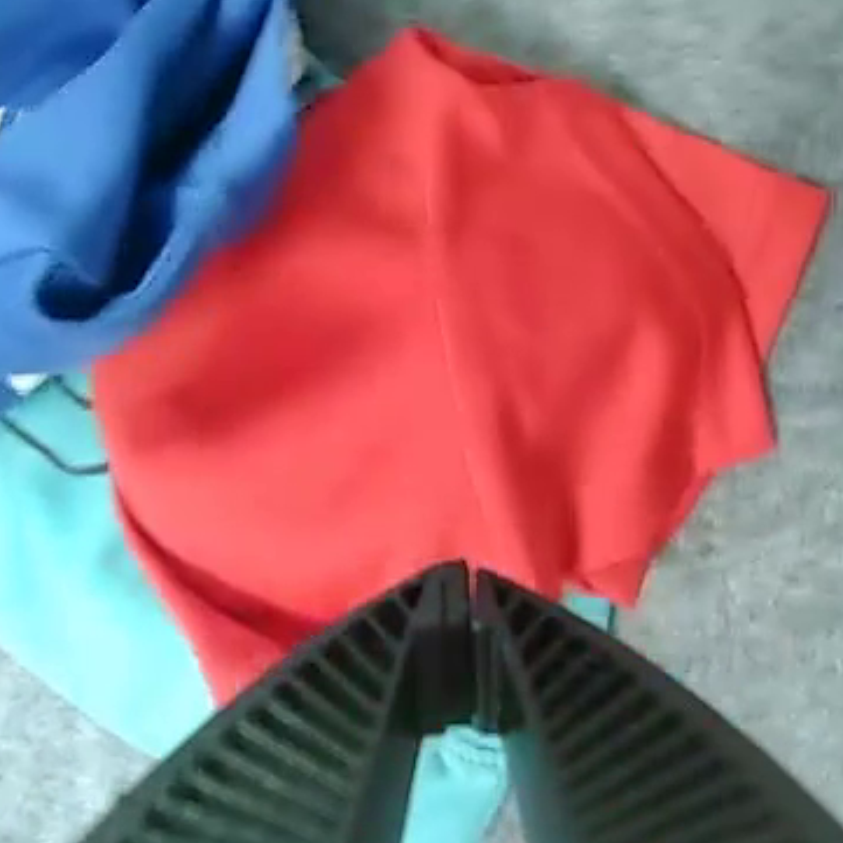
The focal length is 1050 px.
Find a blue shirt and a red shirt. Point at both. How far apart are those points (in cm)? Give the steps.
Blue shirt: at (45, 108), depth ≈ 19.5 cm
Red shirt: at (479, 346), depth ≈ 21.6 cm
Difference across the image ≈ 9.0 cm
Depth difference = 21.6 − 19.5 = 2.1 cm
Straight-line distance = √(difference across the image² + depth difference²) = √(9.0² + 2.1²) = 9.2 cm
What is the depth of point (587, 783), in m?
0.092
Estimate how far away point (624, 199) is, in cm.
24.3
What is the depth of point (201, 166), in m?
0.194
